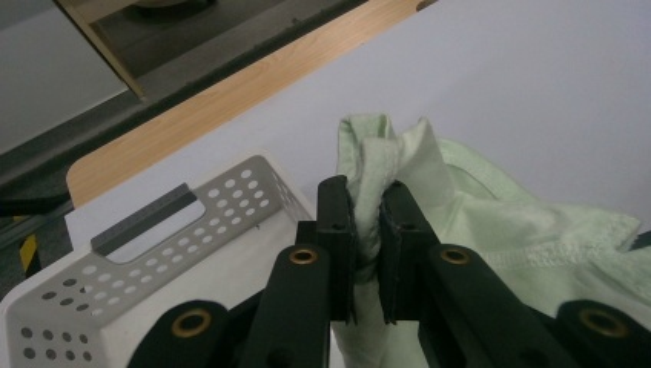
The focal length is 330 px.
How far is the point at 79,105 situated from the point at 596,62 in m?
1.485

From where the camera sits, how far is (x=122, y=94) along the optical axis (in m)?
1.295

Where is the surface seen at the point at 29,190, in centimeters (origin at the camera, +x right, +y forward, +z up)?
(-104.5, 116.7, -2.4)

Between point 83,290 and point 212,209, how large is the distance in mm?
112

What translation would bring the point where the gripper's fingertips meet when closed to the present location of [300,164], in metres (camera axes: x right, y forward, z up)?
(-0.037, 0.237, 0.028)

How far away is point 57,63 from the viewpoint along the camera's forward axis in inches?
43.00

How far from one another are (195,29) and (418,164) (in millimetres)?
1712

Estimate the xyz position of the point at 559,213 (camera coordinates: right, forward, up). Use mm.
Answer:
(66, 93, -8)

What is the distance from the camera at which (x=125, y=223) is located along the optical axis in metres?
0.243

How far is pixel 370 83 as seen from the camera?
39.8cm

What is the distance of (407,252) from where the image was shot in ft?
0.243

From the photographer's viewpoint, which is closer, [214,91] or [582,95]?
[582,95]

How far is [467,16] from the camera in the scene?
0.440 m

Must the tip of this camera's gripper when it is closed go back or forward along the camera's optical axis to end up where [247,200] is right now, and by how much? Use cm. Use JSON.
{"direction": "forward", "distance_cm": 17.6}

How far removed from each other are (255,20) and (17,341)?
1.554 meters

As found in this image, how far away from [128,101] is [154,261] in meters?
1.272

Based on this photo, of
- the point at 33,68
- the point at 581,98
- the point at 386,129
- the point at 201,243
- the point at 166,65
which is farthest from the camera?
the point at 166,65

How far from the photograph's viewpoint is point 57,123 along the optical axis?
47.72 inches

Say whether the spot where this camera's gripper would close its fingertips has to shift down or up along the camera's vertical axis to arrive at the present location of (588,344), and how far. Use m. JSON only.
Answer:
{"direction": "down", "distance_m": 0.016}

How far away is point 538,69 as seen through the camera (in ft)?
1.242

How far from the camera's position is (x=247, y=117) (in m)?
0.394

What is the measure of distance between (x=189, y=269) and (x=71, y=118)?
128.3 centimetres

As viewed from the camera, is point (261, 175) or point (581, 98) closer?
point (261, 175)

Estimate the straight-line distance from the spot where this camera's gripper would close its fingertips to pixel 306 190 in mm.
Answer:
221

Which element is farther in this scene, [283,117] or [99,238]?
[283,117]

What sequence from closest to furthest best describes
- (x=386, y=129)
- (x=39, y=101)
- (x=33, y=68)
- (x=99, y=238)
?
(x=386, y=129) < (x=99, y=238) < (x=33, y=68) < (x=39, y=101)

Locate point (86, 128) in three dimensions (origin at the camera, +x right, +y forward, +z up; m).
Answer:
(-0.899, 1.242, 0.212)
